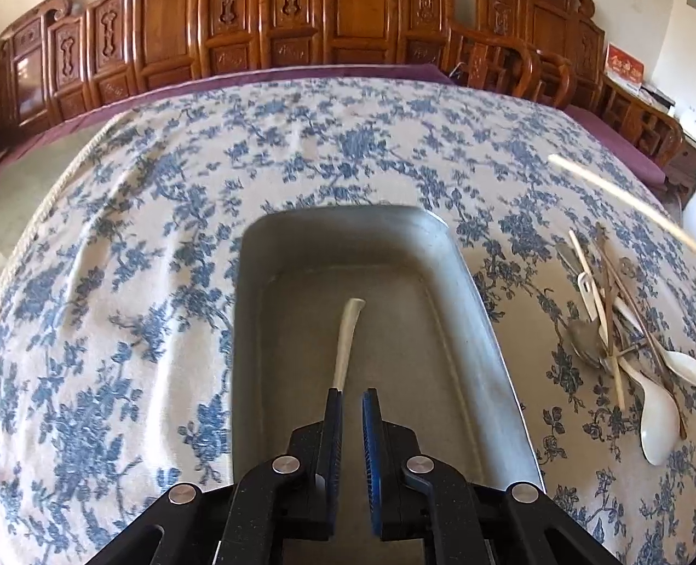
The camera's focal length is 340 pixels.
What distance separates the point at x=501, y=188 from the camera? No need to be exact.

about 13 inches

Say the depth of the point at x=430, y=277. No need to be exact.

about 9 inches

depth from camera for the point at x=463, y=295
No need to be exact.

about 7 inches

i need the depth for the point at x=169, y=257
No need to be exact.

about 10 inches

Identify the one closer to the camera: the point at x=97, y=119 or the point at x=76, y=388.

the point at x=76, y=388

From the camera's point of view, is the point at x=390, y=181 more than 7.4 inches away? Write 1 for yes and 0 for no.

1

